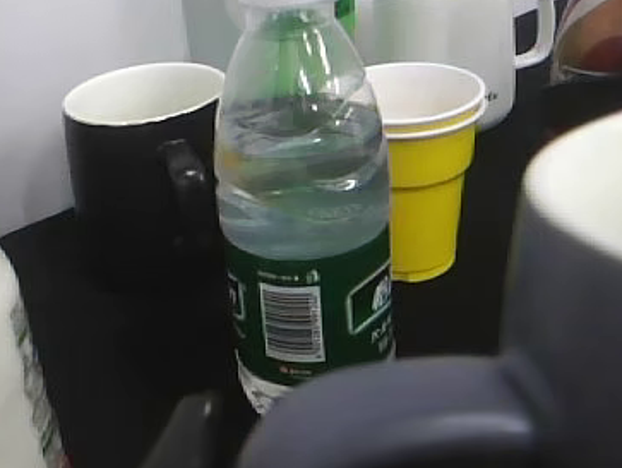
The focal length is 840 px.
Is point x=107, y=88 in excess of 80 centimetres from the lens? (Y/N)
N
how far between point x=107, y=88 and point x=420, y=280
roughly 18.1 centimetres
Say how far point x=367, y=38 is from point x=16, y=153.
The distance is about 26.6 centimetres.
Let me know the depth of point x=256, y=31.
Point x=256, y=31 sits about 26.0 centimetres away.
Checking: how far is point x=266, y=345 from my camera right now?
28.6 centimetres or so.
